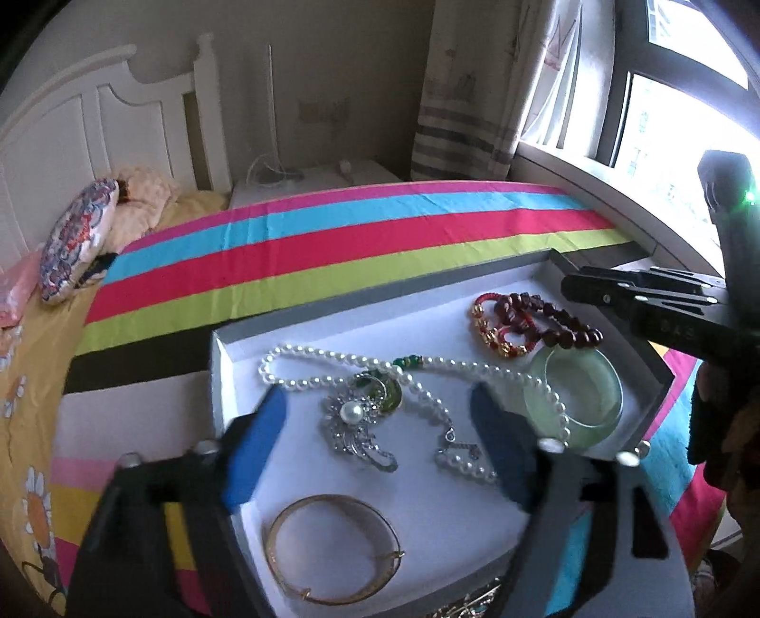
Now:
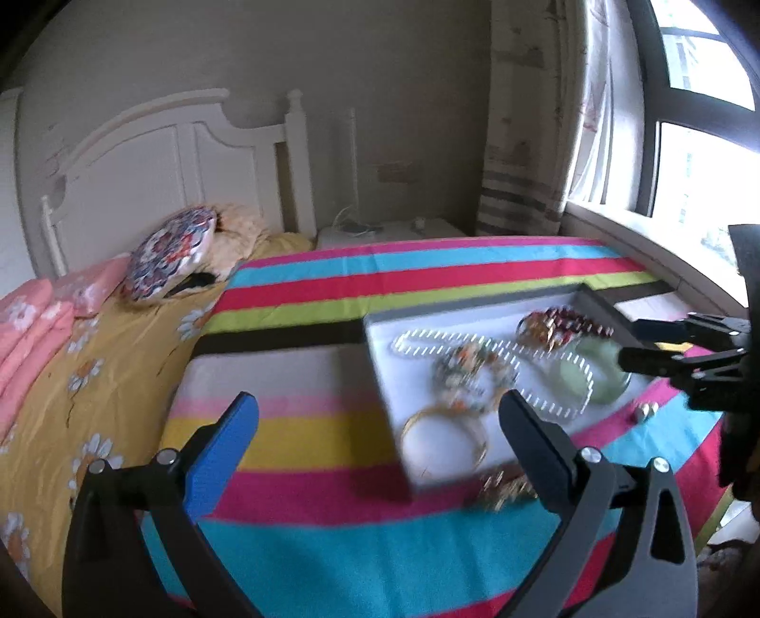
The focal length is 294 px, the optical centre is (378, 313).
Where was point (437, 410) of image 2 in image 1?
[321, 497]
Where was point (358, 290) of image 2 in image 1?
[236, 273]
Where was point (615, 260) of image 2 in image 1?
[579, 213]
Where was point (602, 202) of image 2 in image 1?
[559, 146]
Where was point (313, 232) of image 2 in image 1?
[228, 186]
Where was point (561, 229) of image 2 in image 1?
[510, 172]
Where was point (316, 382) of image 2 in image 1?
[169, 436]
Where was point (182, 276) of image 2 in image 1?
[85, 263]
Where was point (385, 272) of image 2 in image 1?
[276, 239]
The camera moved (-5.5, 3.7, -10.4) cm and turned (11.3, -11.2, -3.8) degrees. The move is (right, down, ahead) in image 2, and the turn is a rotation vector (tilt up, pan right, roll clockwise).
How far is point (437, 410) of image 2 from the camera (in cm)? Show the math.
Same point in image 1: (321, 497)
Lens distortion: too large to triangulate
Depth by eye ≈ 20.7 cm
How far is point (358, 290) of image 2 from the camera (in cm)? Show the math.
Same point in image 1: (236, 273)
Lens distortion: too large to triangulate
Depth by eye ≈ 38.1 cm
